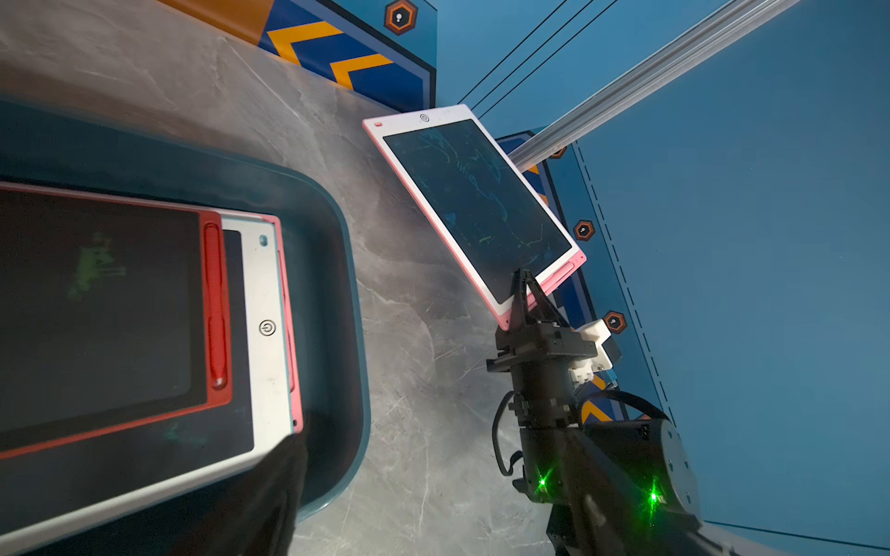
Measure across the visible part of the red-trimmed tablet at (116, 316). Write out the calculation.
Physical span ≈ 14.7 cm
Opposite edges: (116, 197), (116, 430)
Span in the image = 430 - 197 = 233 px
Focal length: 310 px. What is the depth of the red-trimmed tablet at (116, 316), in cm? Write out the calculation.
Depth = focal length · physical span / span in the image = 310 · 14.7 / 233 = 19.6 cm
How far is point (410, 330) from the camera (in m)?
0.41
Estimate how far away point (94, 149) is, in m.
0.20
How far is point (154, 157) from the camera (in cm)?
22.1
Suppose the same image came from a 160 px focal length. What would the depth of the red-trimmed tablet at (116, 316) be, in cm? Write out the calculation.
Depth = focal length · physical span / span in the image = 160 · 14.7 / 233 = 10.1 cm
